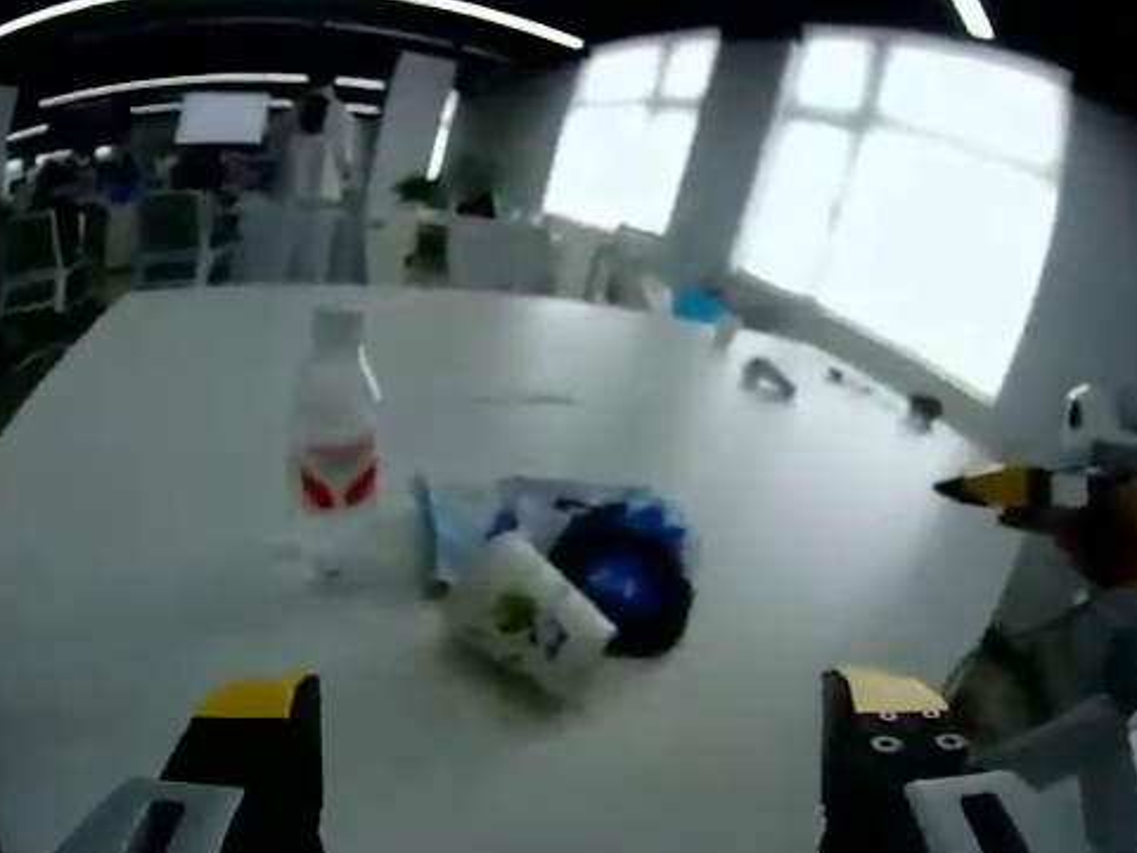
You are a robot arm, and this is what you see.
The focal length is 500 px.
What distance separates the white paper cup at pixel [512, 607] from the camera? Answer: 25.8 centimeters
Any idea how wide the white paper cup at pixel [512, 607] is? Answer: 8.4 centimeters
